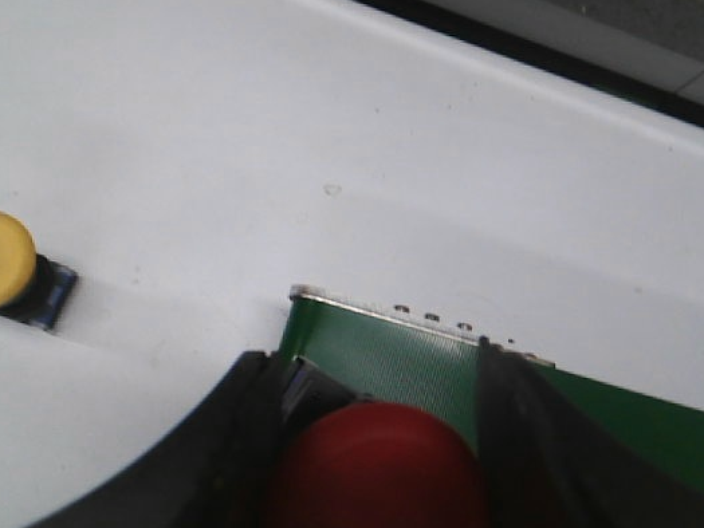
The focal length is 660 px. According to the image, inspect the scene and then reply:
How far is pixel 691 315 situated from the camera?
0.368 metres

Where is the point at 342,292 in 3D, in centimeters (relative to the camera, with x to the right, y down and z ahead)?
(-0.5, 1.5, 33.4)

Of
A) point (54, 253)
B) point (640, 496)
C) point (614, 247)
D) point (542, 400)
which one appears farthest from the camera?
point (614, 247)

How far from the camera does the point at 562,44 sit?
381 mm

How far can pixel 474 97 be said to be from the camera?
37.9cm

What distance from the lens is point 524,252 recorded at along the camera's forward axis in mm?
360

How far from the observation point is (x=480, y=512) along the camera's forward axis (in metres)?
0.109

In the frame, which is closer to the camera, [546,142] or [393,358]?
[393,358]

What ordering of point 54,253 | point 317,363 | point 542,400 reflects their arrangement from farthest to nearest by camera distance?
point 54,253 > point 317,363 > point 542,400

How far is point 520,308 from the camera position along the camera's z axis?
0.351 meters

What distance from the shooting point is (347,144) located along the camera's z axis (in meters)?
0.357

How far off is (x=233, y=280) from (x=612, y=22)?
0.776ft

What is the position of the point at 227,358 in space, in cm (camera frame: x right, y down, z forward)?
(-5.9, 4.5, 31.5)

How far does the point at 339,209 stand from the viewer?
1.135 ft

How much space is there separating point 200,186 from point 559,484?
0.921ft

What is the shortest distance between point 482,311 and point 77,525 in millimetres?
293

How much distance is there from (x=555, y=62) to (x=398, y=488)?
34.9cm

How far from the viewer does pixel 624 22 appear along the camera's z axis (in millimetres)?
336

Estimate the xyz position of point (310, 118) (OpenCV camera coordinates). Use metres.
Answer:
(-0.023, -0.079, 0.356)

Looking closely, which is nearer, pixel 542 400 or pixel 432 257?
pixel 542 400

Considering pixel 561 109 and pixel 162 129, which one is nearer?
pixel 162 129

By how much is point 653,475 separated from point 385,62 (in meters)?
0.327

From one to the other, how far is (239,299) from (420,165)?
4.86 inches
